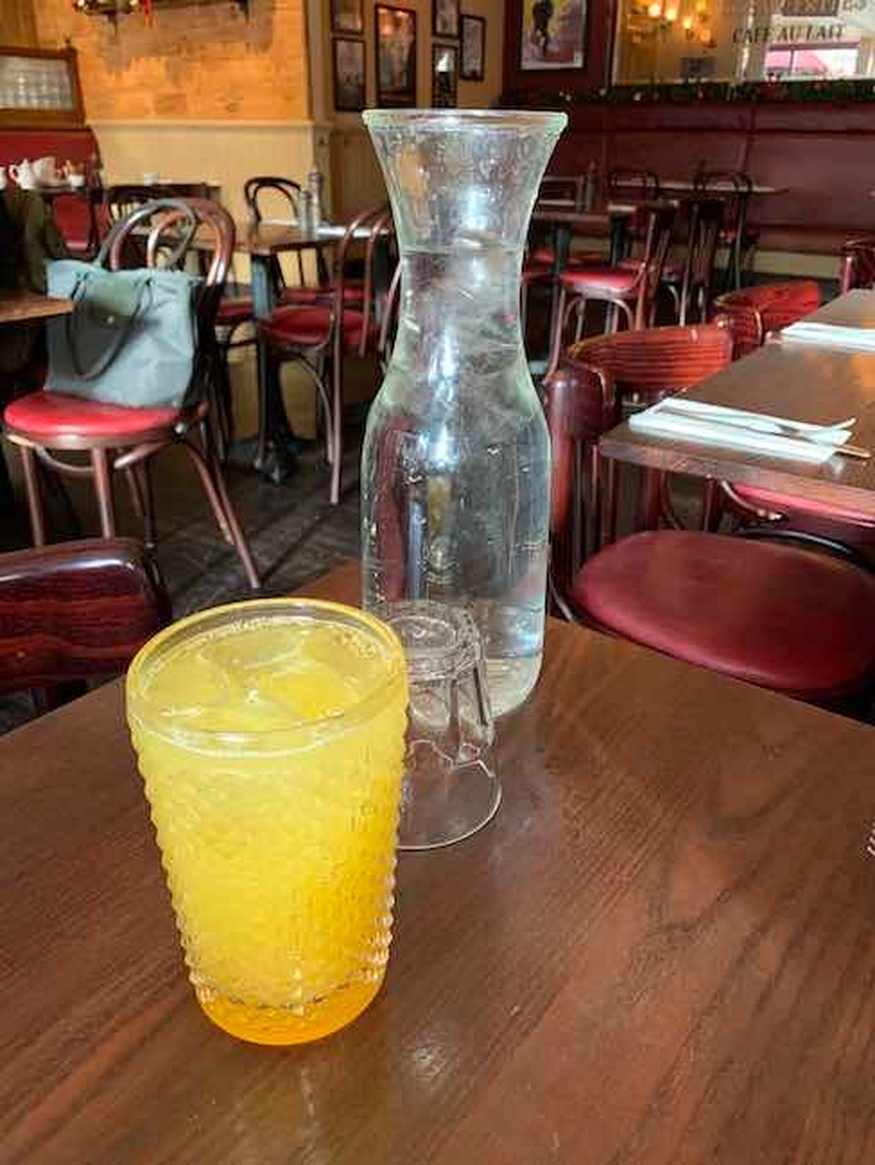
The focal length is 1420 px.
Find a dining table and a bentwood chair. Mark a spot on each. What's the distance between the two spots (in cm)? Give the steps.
Dining table: pixel (264, 303), depth ≈ 418.8 cm
Bentwood chair: pixel (330, 334), depth ≈ 403.0 cm
Gap across the image ≈ 23.8 cm
Depth gap = 418.8 − 403.0 = 15.8 cm
Total distance = √(gap across the image² + depth gap²) = √(23.8² + 15.8²) = 28.6 cm
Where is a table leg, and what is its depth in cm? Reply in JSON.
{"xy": [269, 393], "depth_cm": 419.6}
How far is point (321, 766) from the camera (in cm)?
140.1
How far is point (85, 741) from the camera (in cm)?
162.6
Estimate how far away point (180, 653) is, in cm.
146.3
